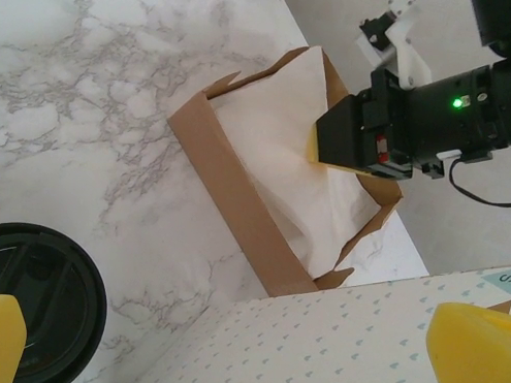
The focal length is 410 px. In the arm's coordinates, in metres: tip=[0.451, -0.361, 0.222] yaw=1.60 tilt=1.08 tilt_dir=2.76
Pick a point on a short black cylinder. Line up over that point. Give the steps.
Short black cylinder: pixel (56, 310)
Going straight down, the gripper lands at: (61, 346)
Gap right in the picture: about -0.006 m
Gap up in the picture: about 0.016 m
Picture right, in the arm's axes = (cos(yaw), sin(yaw)) = (cos(1.60), sin(1.60)) = (-0.029, 1.000)
Picture up, in the arm's axes = (-sin(yaw), cos(yaw)) = (-1.000, -0.029)
Move = gap right * picture right + gap up * picture up = -0.006 * (-0.029, 1.000) + 0.016 * (-1.000, -0.029) = (-0.016, -0.006) m
Goal = tip + move = (0.451, -0.361) + (-0.016, -0.006) = (0.435, -0.367) m
Distance to move = sqrt((-0.016)^2 + (-0.006)^2) = 0.017 m
Already lined up (within 0.02 m)? 0.017 < 0.02, so yes
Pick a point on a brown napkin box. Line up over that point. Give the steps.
Brown napkin box: pixel (234, 186)
Going straight down, the gripper lands at: (61, 346)
Gap right in the picture: about 0.133 m
Gap up in the picture: about 0.137 m
Picture right, in the arm's axes = (cos(yaw), sin(yaw)) = (cos(1.60), sin(1.60)) = (-0.029, 1.000)
Picture up, in the arm's axes = (-sin(yaw), cos(yaw)) = (-1.000, -0.029)
Move = gap right * picture right + gap up * picture up = 0.133 * (-0.029, 1.000) + 0.137 * (-1.000, -0.029) = (-0.141, 0.129) m
Goal = tip + move = (0.451, -0.361) + (-0.141, 0.129) = (0.310, -0.232) m
Distance to move = sqrt((-0.141)^2 + 0.129^2) = 0.191 m
Already lined up (within 0.02 m)? 0.191 >= 0.02, so no
